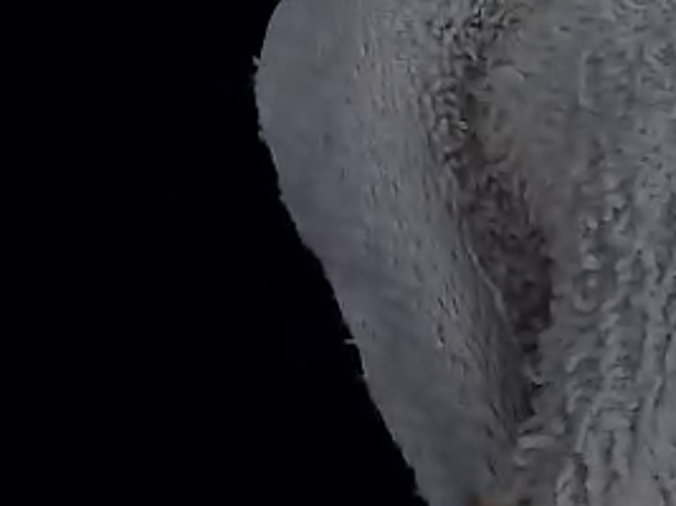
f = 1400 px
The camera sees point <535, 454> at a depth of 12.7 centimetres.
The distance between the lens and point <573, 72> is 13.8 centimetres.
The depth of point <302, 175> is 14.1 centimetres.
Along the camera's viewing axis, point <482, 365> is 13.2 centimetres out.
